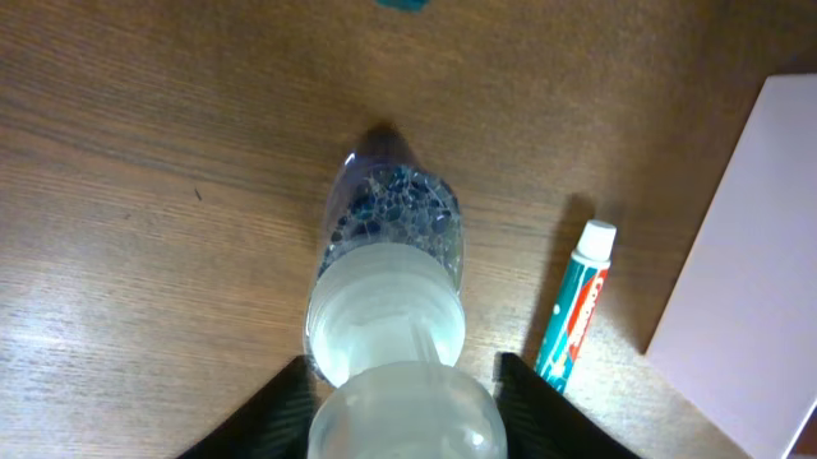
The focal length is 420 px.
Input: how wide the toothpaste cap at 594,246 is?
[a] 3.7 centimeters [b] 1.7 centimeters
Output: b
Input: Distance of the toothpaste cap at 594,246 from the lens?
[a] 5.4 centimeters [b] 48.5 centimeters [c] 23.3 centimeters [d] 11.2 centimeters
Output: c
